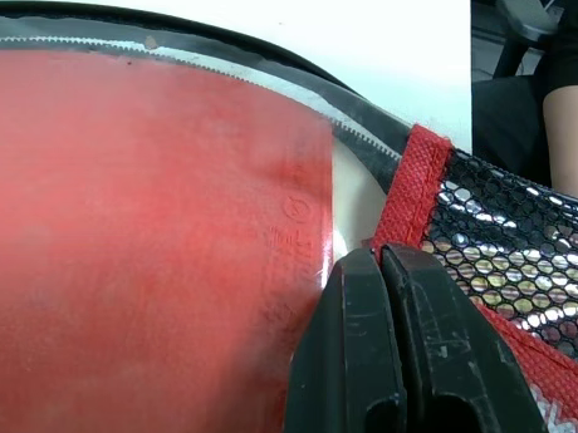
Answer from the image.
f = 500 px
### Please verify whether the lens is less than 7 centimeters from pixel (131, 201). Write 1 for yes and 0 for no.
0

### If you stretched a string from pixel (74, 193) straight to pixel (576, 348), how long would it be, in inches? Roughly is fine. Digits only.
4

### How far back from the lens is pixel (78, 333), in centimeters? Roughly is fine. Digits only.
10

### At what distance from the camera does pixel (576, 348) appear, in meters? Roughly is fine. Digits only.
0.10

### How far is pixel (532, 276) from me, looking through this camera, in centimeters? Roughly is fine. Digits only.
11

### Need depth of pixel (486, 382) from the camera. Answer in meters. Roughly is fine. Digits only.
0.06

